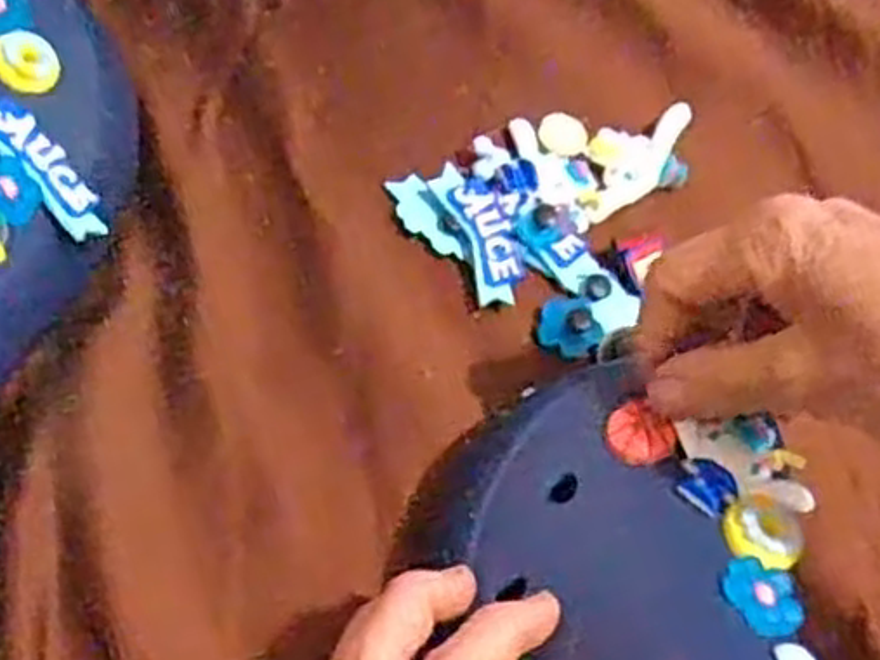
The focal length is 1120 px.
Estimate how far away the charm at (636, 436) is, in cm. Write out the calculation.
Edge pixels: (604, 434), (676, 434)
Actual span ≈ 2.3 cm
Span in pixels = 676 - 604 = 72 px
Distance = focal length × actual span / span in pixels = 1120 × 2.3 / 72 = 35.8 cm
